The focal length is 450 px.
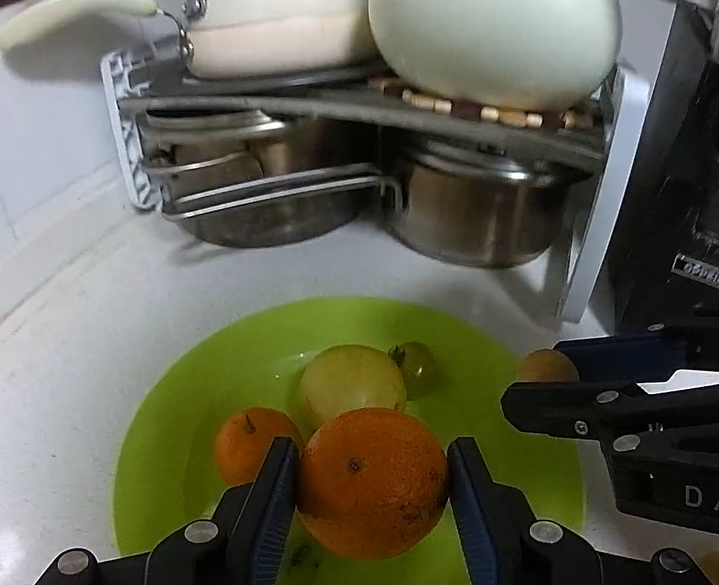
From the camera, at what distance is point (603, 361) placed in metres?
0.15

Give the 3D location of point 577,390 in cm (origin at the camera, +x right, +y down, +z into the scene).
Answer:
(6.8, 2.9, 12.5)

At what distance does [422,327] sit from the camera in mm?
257

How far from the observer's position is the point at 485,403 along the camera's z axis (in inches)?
8.72

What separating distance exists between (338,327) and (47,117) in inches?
12.40

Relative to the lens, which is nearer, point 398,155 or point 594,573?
point 594,573

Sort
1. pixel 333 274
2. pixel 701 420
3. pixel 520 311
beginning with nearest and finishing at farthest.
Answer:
pixel 701 420 < pixel 520 311 < pixel 333 274

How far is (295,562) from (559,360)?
0.409ft

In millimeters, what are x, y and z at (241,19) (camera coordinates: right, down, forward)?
(-82, -192, 263)

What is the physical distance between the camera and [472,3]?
18.3 centimetres

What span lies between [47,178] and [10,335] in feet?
0.46

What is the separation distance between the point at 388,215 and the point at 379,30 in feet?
0.52

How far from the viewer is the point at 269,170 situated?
306 millimetres

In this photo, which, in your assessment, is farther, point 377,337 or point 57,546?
point 377,337

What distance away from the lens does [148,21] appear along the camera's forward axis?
1.118 feet

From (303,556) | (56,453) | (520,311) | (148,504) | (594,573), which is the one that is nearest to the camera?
(594,573)

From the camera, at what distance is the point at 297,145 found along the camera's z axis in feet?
0.99

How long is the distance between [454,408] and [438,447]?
0.12 m

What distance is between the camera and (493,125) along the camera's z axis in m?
0.22

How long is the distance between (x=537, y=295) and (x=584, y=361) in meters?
0.16

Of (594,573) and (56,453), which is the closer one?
(594,573)

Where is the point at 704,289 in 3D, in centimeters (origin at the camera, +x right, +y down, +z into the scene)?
(22.0, -0.7, 22.4)

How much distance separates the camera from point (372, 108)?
24.4cm
